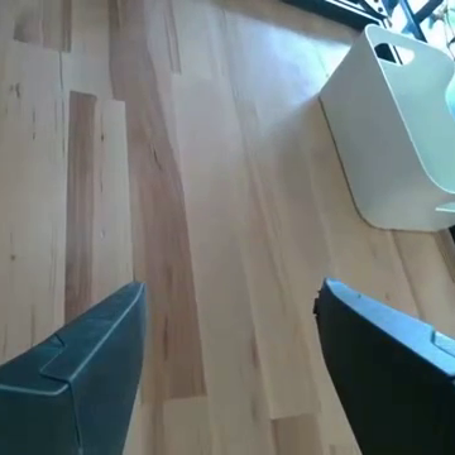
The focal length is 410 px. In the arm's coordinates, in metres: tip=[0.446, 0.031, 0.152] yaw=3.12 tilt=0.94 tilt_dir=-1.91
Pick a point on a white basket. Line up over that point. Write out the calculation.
White basket: pixel (421, 188)
Going straight down, the gripper lands at: (109, 384)
Error right in the image ≈ 0.233 m
Error up in the image ≈ 0.160 m
Image right, in the arm's axes = (cos(yaw), sin(yaw)) = (cos(3.12), sin(3.12)) = (-1.000, 0.022)
Image up, in the arm's axes = (-sin(yaw), cos(yaw)) = (-0.022, -1.000)
Move = error right · image right + error up · image up = 0.233 · (-1.000, 0.022) + 0.160 · (-0.022, -1.000) = (-0.237, -0.155) m
Target = tip + move = (0.446, 0.031) + (-0.237, -0.155) = (0.209, -0.124) m
Length of the move = √((-0.237)² + (-0.155)²) = 0.283 m
Lined up before the move (within 0.02 m)? 0.283 ≥ 0.02, so no
